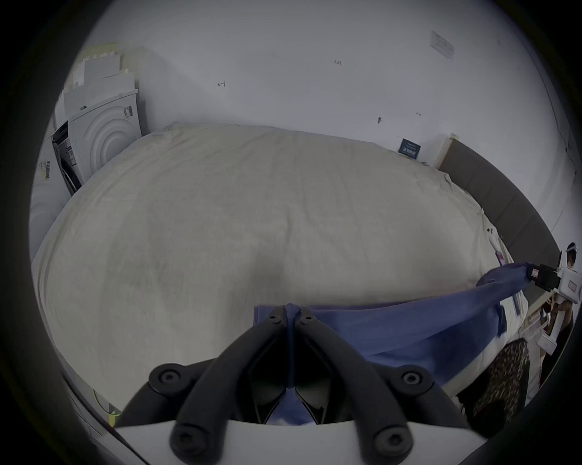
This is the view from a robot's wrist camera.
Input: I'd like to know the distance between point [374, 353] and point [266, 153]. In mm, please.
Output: about 576 mm
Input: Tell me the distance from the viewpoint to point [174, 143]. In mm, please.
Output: about 560 mm
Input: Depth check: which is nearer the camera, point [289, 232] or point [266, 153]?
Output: point [289, 232]
